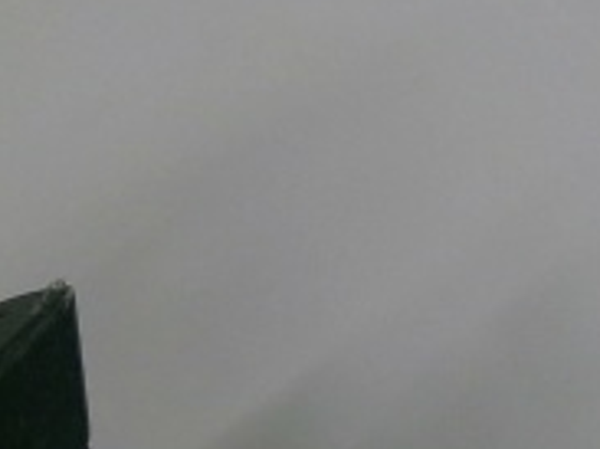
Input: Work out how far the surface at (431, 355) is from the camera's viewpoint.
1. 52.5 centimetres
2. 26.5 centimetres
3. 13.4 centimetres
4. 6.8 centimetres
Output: 3. 13.4 centimetres
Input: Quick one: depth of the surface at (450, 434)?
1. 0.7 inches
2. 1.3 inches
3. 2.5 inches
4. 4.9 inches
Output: 4. 4.9 inches
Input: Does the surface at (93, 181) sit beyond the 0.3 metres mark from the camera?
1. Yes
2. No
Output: 2. No
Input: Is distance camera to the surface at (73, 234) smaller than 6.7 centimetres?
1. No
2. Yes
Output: 1. No
